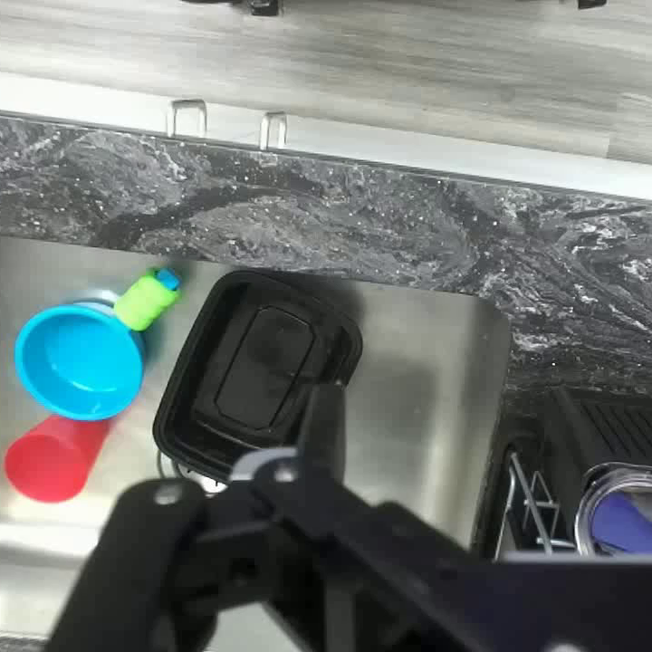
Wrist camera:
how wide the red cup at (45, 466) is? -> 7.0 cm
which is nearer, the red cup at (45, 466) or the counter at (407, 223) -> the counter
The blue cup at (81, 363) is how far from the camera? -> 66.6 cm
